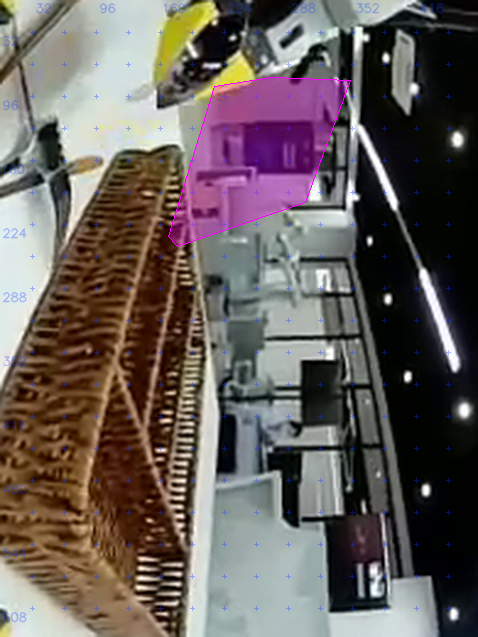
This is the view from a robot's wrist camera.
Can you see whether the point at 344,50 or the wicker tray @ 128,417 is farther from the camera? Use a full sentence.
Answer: Comparing how far the point at 344,50 and the wicker tray @ 128,417 are from the camera, the farther is the point at 344,50.
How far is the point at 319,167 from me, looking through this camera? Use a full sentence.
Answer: Looking through the camera, the point at 319,167 is about 5.65 m away.
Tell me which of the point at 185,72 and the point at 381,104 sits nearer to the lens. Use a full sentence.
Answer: In the comparison between the point at 185,72 and the point at 381,104, the closer to the camera is the point at 185,72.
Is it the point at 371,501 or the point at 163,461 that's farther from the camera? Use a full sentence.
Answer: Comparing the point at 371,501 with the point at 163,461, the object at greater depth is the point at 371,501.
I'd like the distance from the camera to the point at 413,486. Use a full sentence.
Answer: Relative to the camera, the point at 413,486 sits at a depth of 5.36 m.
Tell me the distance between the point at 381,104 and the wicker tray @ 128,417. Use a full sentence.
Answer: The 3D distance between the point at 381,104 and the wicker tray @ 128,417 comes to 6.14 m.
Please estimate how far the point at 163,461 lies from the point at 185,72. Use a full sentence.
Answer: The segment joining the point at 163,461 and the point at 185,72 has a length of 0.29 m.
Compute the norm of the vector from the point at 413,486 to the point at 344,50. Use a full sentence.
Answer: The estimated distance from the point at 344,50 to the point at 413,486 is 5.16 m.
